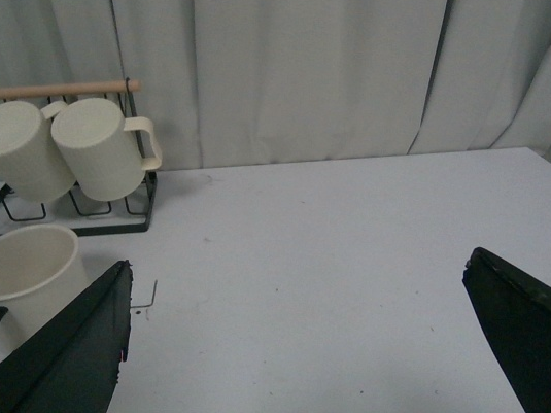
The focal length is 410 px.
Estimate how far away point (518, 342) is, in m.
0.082
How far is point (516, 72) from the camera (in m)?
0.595
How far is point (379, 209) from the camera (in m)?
0.553
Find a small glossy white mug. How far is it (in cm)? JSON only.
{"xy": [29, 271], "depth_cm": 40.4}
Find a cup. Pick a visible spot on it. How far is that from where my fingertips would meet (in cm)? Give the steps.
Where the fingertips would meet: pixel (280, 262), depth ~ 10.0 cm
Cup: pixel (91, 132), depth ~ 42.3 cm
Ahead = object depth - fingertip depth = 42.3 - 10.0 = 32.3 cm
Right of the fingertips ~ -17.1 cm
Down from the fingertips ~ -6.2 cm
Distance = sqrt(ahead**2 + right**2 + down**2) = sqrt(32.3**2 + (-17.1)**2 + (-6.2)**2) = 37.1 cm
